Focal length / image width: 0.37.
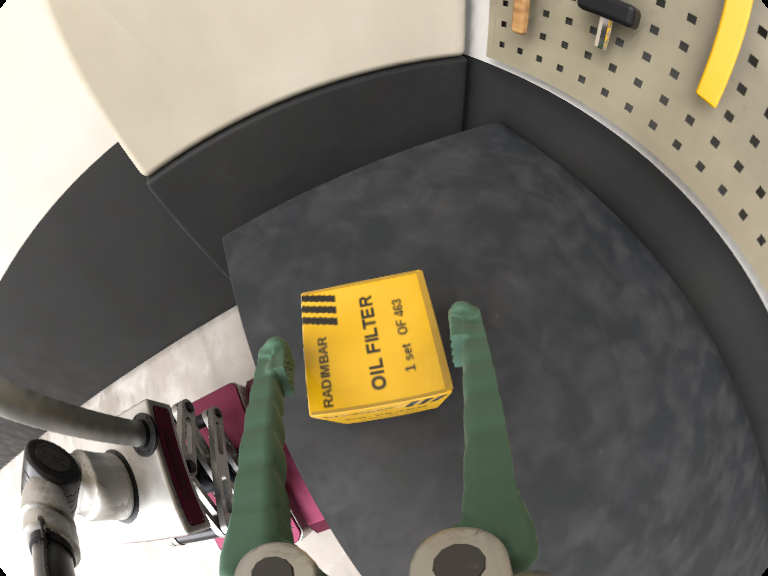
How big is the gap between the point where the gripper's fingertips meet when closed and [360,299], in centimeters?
2.9

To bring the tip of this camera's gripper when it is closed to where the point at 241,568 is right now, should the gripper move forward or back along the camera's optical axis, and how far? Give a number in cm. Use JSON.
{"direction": "back", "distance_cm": 13.8}

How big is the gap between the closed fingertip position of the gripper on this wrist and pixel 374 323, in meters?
0.011

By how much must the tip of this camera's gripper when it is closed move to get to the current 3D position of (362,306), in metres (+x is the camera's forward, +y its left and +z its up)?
(0.014, 0.005, 0.019)

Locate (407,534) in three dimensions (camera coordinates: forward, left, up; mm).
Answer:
(184, -20, -214)

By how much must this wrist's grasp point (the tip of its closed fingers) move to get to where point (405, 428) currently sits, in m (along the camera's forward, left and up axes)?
(0.063, -0.028, -0.094)

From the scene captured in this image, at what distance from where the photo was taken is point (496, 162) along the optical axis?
394 mm

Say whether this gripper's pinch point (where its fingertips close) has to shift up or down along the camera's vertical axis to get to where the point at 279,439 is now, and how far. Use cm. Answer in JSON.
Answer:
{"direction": "down", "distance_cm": 2.5}

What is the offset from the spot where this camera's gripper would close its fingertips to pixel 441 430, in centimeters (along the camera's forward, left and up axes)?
(5.8, -6.0, -9.6)

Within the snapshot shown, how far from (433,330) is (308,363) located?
80 mm

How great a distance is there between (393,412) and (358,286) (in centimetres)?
9.6

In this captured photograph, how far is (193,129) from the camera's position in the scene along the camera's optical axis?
298 mm

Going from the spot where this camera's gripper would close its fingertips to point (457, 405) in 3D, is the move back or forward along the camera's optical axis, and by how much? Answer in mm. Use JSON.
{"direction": "forward", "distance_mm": 68}

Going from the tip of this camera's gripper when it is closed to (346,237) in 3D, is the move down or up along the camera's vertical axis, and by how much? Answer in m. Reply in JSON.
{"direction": "up", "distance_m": 0.092}

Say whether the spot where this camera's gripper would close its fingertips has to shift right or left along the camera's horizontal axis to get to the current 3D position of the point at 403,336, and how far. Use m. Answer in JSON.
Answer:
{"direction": "right", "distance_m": 0.021}

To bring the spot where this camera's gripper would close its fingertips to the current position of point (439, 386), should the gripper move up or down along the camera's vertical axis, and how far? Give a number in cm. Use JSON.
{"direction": "down", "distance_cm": 2.6}

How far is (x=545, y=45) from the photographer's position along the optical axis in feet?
0.828

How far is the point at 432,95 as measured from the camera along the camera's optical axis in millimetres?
450

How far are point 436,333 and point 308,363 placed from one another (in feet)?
0.265

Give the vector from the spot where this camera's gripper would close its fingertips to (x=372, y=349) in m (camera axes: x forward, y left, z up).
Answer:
(-0.001, -0.002, -0.007)
